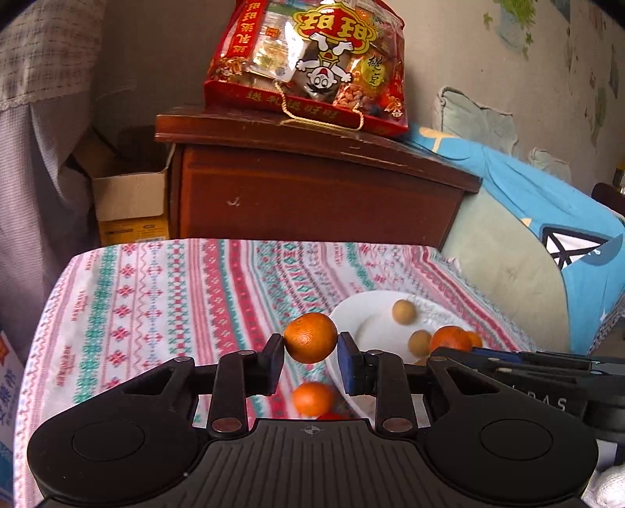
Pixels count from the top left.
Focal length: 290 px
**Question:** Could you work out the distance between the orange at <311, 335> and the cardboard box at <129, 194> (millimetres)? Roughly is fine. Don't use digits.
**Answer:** Three hundred eighty-eight millimetres.

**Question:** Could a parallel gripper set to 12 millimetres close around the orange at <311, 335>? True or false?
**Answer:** False.

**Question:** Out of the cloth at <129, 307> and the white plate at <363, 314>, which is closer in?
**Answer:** The cloth.

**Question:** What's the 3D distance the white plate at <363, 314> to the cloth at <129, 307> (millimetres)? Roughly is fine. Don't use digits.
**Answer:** Two hundred thirty-nine millimetres.

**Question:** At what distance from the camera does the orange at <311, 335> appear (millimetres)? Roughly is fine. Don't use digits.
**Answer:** One hundred fifty-one millimetres.

